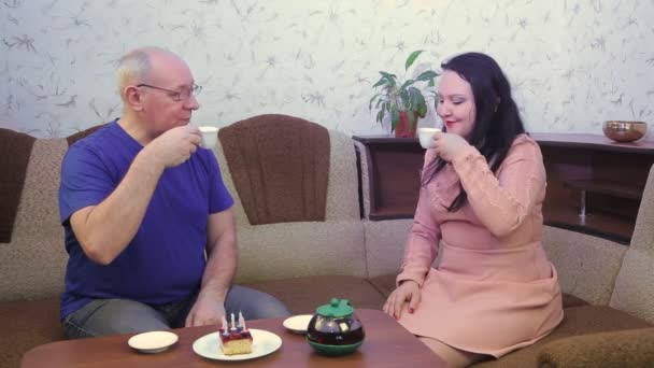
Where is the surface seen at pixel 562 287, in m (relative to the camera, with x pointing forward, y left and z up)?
(2.41, -0.90, -0.40)

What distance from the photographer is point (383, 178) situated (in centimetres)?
290

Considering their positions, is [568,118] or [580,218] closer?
[580,218]

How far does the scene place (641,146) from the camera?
2.26m

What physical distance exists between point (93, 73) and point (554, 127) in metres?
2.19

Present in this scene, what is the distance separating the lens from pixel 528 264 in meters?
1.85

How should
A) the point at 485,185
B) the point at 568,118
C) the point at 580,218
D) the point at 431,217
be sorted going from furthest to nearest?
1. the point at 568,118
2. the point at 580,218
3. the point at 431,217
4. the point at 485,185

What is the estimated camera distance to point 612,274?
7.10 ft

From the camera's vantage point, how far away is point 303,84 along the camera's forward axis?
288cm

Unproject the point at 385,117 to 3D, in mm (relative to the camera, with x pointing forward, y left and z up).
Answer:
(3012, -282, 318)

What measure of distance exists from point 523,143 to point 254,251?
1154 millimetres

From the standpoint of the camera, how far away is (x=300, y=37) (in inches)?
112

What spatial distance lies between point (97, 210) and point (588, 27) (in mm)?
2432

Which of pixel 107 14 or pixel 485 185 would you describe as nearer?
pixel 485 185

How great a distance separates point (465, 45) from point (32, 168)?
2.03 m

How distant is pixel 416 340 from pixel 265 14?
1.85 meters

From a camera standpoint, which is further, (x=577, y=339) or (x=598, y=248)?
(x=598, y=248)

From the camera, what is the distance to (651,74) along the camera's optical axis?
2619mm

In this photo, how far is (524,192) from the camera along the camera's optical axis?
5.78 feet

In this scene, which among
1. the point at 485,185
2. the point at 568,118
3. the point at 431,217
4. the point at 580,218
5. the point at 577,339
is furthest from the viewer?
the point at 568,118

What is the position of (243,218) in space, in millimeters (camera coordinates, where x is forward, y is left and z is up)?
(2545, 339, -142)

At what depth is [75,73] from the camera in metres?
2.57

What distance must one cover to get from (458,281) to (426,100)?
4.53 feet
